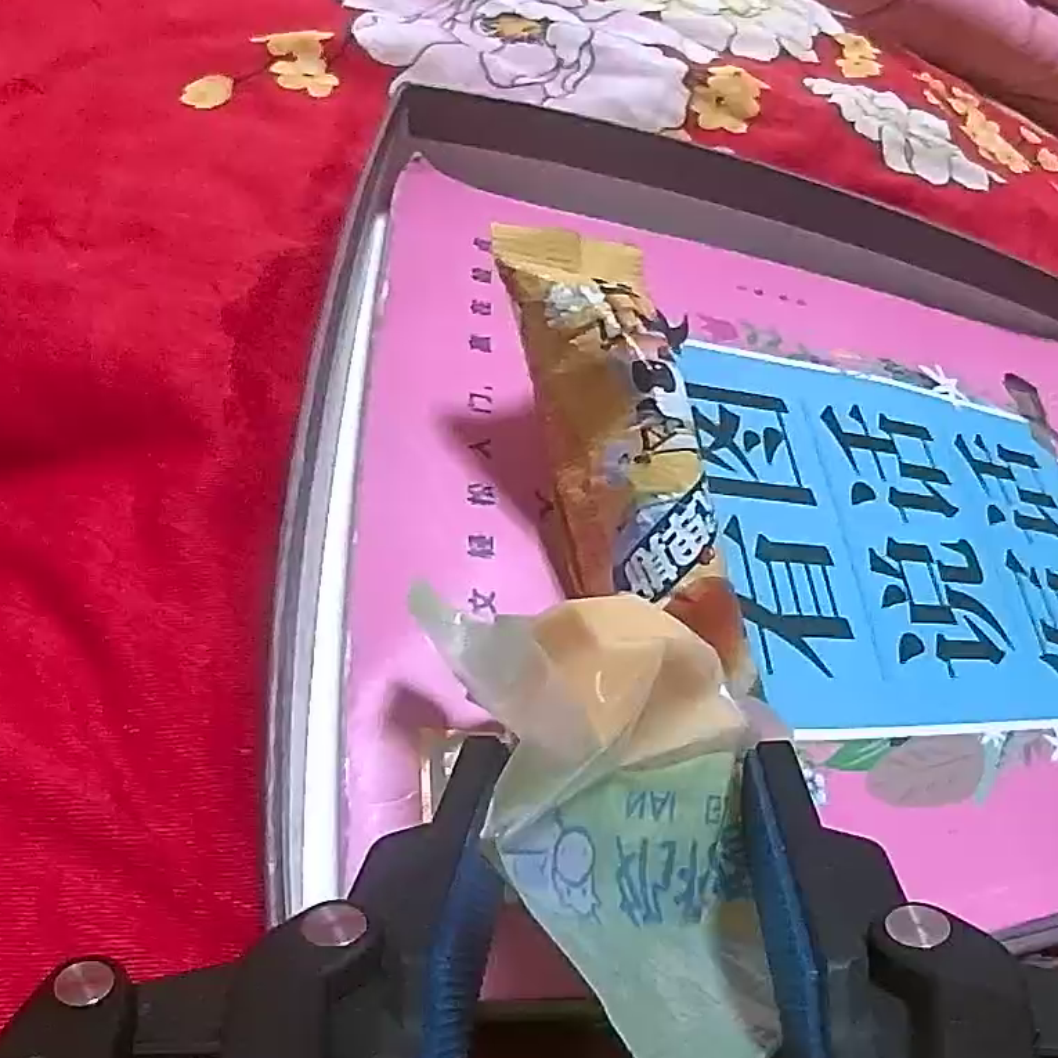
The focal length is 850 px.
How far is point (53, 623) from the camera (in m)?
0.127
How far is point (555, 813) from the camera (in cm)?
10.1
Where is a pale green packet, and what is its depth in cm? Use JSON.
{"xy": [635, 772], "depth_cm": 10.3}
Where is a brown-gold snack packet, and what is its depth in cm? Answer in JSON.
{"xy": [635, 504], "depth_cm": 15.0}
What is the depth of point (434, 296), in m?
0.202
